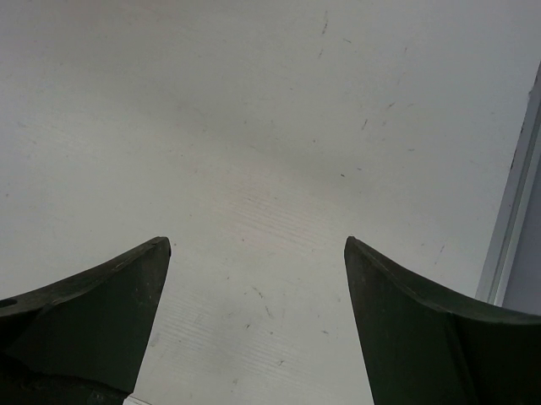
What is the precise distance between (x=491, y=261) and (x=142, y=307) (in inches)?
15.94

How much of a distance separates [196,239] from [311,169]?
0.150 meters

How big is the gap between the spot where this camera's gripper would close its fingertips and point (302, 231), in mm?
221

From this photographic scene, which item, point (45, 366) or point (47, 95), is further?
point (47, 95)

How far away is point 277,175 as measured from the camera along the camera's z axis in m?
0.374

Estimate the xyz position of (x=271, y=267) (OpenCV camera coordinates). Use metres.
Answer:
(0.001, 0.064, 0.358)

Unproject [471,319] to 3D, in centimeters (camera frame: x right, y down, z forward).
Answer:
(3.6, 2.0, 5.9)

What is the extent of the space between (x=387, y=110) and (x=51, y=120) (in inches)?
15.20

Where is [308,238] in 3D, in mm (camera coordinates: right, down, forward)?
(41, 34, 366)

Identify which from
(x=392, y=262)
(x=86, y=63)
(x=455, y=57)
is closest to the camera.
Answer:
(x=392, y=262)

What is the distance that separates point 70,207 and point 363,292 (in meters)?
0.339

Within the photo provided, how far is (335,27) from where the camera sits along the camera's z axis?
1.338ft

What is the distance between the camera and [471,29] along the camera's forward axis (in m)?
0.423

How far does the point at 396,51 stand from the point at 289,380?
405 millimetres

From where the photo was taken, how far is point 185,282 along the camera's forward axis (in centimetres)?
34.8

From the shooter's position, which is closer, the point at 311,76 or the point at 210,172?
the point at 210,172

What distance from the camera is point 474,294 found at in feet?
1.224

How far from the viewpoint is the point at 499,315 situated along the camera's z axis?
64mm

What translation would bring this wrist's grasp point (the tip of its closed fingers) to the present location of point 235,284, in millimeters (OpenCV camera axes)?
(-31, 66, 203)

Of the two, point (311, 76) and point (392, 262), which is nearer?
point (392, 262)

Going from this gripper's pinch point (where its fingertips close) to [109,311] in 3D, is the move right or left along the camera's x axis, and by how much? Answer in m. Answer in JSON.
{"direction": "left", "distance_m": 0.040}

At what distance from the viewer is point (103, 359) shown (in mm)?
91

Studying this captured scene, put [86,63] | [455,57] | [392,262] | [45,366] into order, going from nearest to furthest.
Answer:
[45,366]
[392,262]
[86,63]
[455,57]

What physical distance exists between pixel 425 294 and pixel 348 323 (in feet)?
0.968

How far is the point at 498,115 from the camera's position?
40.9cm

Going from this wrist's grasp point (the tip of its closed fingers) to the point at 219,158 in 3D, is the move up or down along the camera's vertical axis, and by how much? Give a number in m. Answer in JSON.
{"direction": "up", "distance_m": 0.072}

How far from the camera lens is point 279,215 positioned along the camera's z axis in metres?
0.367
